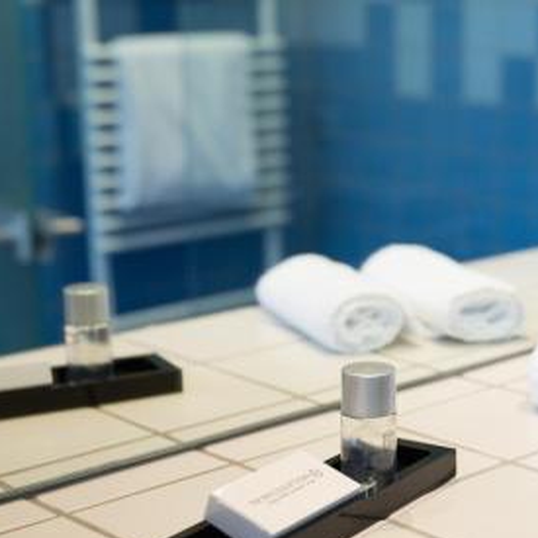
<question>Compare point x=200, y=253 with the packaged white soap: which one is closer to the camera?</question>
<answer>packaged white soap</answer>
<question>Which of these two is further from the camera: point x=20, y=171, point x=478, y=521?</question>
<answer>point x=20, y=171</answer>
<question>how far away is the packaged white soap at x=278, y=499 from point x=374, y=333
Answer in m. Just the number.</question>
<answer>0.35</answer>
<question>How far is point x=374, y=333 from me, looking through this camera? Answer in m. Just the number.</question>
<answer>1.32</answer>
